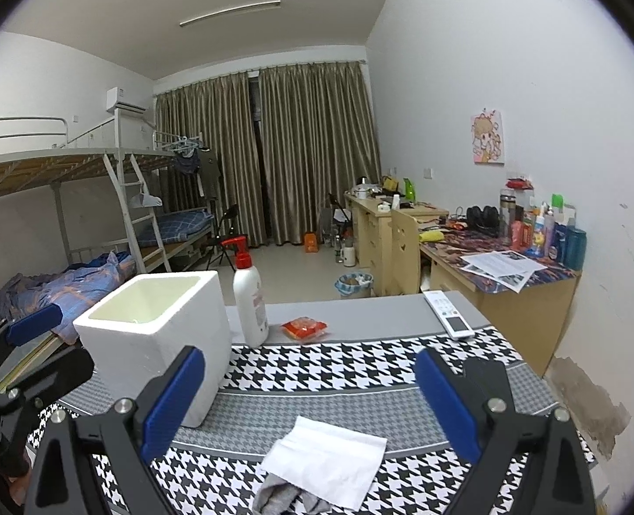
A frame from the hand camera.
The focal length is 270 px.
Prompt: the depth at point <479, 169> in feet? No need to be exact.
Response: As far as I can tell, point <479, 169> is 4 ft from the camera.

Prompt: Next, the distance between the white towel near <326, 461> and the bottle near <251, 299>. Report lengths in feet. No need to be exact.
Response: The Euclidean distance from the white towel near <326, 461> to the bottle near <251, 299> measures 1 ft.

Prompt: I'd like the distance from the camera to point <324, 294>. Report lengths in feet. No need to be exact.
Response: Point <324, 294> sits 8 ft from the camera.

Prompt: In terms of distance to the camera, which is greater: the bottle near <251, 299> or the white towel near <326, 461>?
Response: Comparing the white towel near <326, 461> and the bottle near <251, 299>, the more distant object is the bottle.

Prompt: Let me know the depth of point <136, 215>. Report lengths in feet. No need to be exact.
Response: As far as I can tell, point <136, 215> is 10 ft from the camera.

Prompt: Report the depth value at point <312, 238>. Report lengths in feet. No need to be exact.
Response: The distance between the lens and point <312, 238> is 12 ft.

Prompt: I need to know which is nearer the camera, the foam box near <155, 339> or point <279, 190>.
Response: Of the foam box near <155, 339> and point <279, 190>, the camera is closer to the foam box near <155, 339>.

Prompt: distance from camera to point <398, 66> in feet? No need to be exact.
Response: The camera is separated from point <398, 66> by 7 ft.

